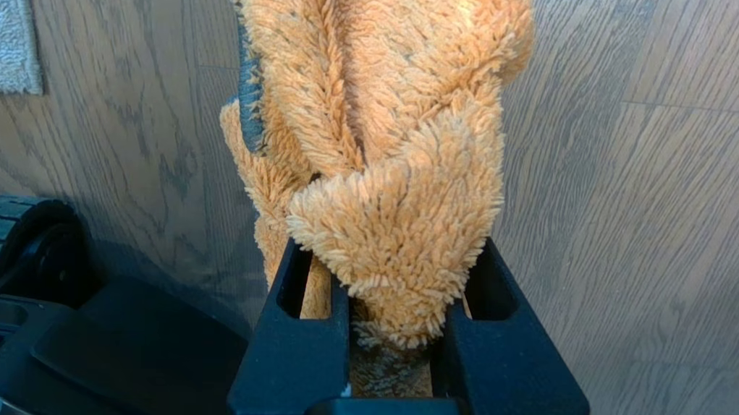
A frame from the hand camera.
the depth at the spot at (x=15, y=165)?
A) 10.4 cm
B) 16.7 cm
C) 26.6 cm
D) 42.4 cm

D) 42.4 cm

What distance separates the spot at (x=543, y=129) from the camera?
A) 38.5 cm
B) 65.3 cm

A) 38.5 cm

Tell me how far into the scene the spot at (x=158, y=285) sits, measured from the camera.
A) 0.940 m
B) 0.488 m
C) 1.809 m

B) 0.488 m

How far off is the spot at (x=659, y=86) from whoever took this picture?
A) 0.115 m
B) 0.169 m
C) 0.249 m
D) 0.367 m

D) 0.367 m

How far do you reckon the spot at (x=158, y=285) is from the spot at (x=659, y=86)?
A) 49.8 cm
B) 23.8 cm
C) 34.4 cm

A) 49.8 cm

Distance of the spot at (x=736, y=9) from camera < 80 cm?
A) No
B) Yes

B) Yes

